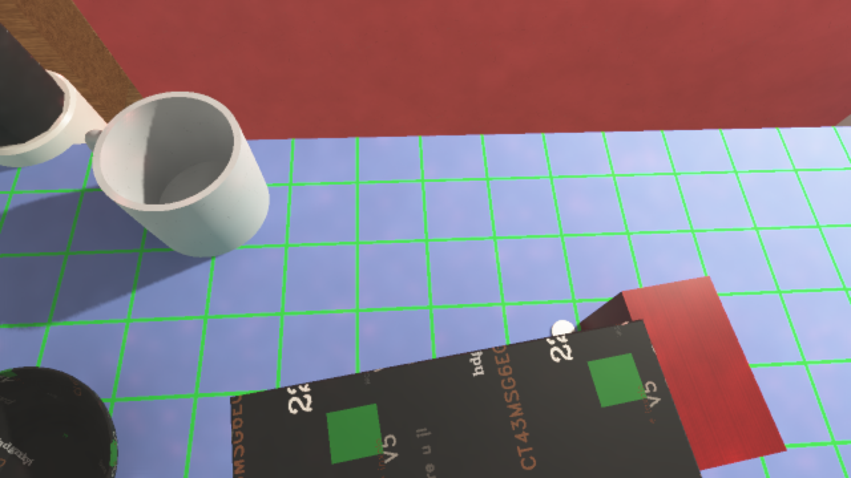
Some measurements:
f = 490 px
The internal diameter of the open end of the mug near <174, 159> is 85 millimetres.
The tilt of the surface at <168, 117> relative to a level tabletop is 90°.
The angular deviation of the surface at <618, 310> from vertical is 0°.
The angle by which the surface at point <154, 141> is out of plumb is 1°.
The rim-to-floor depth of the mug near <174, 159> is 79 millimetres.
